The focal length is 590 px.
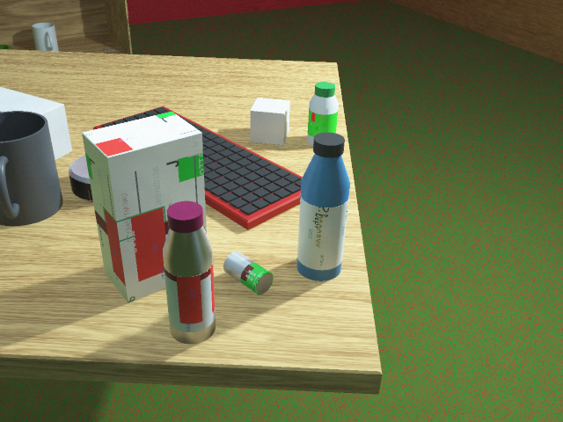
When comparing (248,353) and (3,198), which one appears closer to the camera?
(248,353)

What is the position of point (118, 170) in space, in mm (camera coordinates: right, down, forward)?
(-143, -35, 519)

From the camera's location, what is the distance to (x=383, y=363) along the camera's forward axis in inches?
52.75

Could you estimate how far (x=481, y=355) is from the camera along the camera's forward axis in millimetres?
1370

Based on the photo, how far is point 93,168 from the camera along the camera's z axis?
0.550 metres

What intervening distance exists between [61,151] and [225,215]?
28.9 cm

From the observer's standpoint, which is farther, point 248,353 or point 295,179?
point 295,179

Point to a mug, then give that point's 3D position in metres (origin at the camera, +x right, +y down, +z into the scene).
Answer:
(27, 170), at (-0.290, -0.047, 0.676)

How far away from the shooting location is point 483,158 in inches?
87.53

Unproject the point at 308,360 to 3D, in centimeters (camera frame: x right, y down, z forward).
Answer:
(2.4, 13.6, 53.8)

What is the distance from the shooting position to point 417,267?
164.4 centimetres

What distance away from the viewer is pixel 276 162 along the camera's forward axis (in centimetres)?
86.2

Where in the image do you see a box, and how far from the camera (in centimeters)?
[142, 193], 54.5 centimeters

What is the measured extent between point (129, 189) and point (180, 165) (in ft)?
0.174

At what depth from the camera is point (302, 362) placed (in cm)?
53.6

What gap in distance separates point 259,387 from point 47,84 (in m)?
0.793

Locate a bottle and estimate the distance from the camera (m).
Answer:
(189,274), 0.507 m

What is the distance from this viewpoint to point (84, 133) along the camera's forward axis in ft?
1.788

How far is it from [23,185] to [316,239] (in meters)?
0.346

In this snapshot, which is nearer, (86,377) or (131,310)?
(86,377)
